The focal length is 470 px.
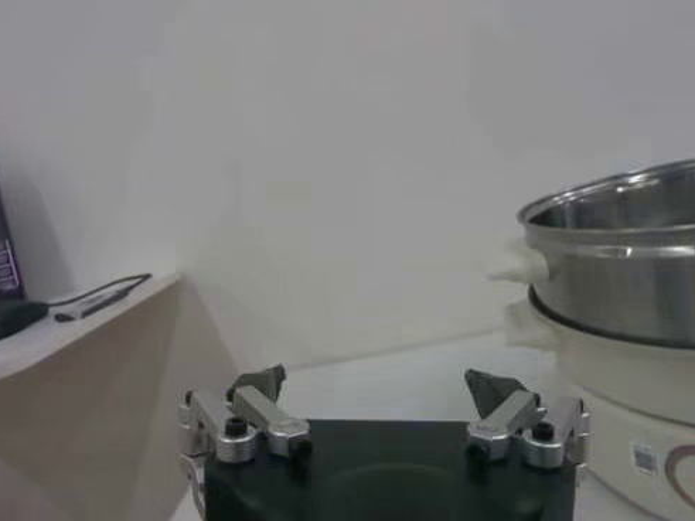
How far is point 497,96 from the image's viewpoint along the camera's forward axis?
2.082ft

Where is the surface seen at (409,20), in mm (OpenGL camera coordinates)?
(85, 325, -629)

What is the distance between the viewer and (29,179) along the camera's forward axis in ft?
2.440

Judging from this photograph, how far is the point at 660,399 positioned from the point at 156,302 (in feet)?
2.280

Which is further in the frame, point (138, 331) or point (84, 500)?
point (84, 500)

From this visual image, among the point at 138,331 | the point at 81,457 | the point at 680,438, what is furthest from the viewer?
the point at 81,457

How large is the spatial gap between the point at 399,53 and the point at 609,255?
46.4cm

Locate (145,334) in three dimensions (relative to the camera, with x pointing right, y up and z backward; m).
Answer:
(-0.335, -0.123, -0.778)

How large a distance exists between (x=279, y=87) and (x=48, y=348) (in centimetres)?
43.9

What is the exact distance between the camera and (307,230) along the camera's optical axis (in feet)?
2.315

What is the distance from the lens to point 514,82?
0.628 m

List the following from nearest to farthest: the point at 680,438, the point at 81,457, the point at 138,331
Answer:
1. the point at 680,438
2. the point at 138,331
3. the point at 81,457

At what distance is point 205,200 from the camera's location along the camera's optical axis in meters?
0.715

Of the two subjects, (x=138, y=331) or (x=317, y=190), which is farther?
(x=138, y=331)

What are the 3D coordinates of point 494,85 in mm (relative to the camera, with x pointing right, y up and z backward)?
(202, 239, -632)

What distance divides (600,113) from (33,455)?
3.625 ft

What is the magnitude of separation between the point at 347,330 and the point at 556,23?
52.2 cm

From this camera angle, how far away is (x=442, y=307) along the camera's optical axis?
2.315 ft

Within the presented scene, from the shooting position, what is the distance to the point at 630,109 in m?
0.614

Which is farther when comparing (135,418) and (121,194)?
(135,418)

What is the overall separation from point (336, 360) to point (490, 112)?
43.6cm

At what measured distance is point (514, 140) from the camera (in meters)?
0.643

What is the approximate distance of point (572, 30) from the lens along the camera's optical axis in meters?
0.606
